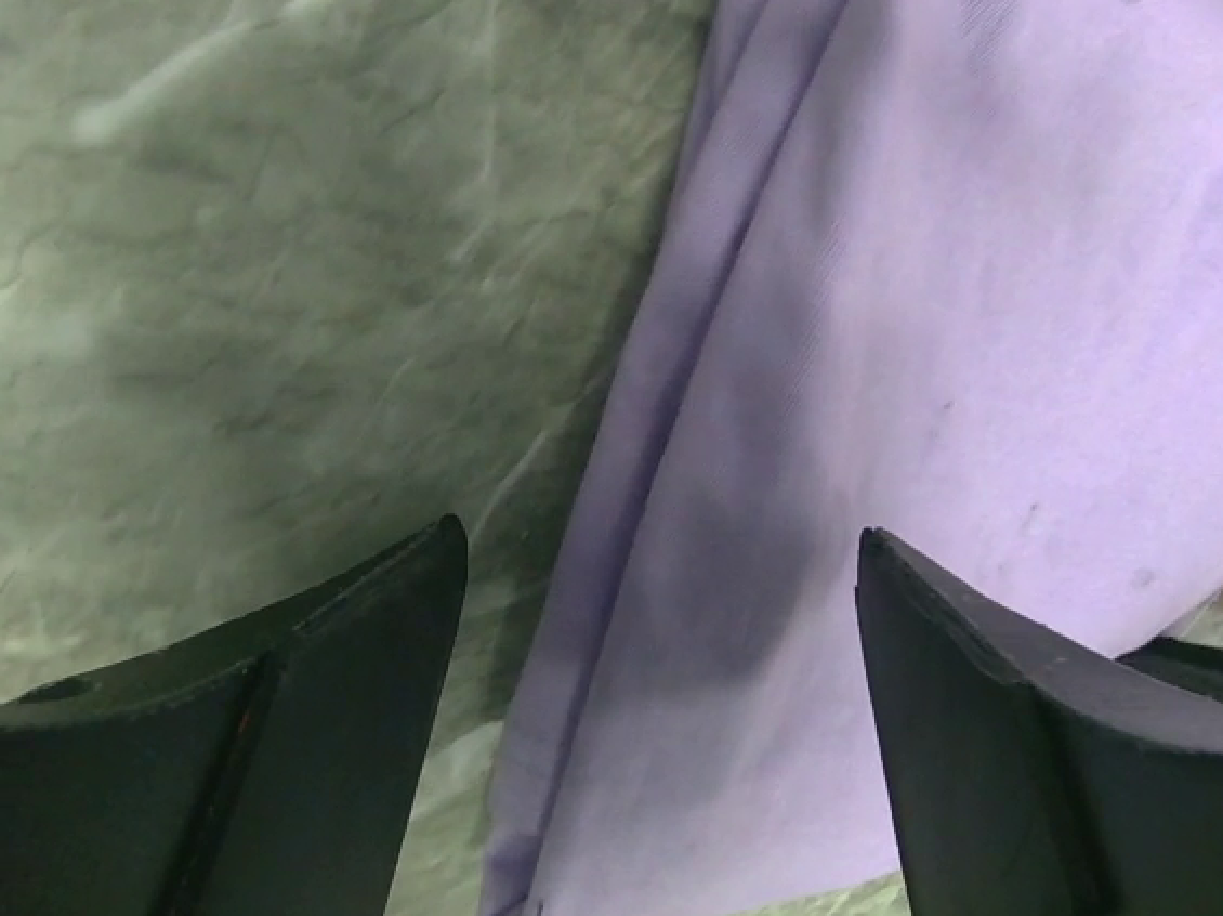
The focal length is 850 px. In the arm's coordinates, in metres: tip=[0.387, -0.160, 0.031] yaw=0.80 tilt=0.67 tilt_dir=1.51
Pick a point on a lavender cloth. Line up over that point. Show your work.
Lavender cloth: at (1018, 291)
Spot straight below the gripper: (655, 543)
Error right in the image ≈ 0.078 m
Error up in the image ≈ 0.036 m
Image right, in the arm's axes = (cos(yaw), sin(yaw)) = (cos(0.80), sin(0.80)) = (0.697, 0.717)
Image up, in the arm's axes = (-sin(yaw), cos(yaw)) = (-0.717, 0.697)
Move = error right · image right + error up · image up = 0.078 · (0.697, 0.717) + 0.036 · (-0.717, 0.697) = (0.029, 0.081) m
New position = tip + move = (0.387, -0.160) + (0.029, 0.081) = (0.416, -0.079) m
Distance to move = √(0.029² + 0.081²) = 0.086 m
Lined up already (within 0.02 m)? 0.086 ≥ 0.02, so no
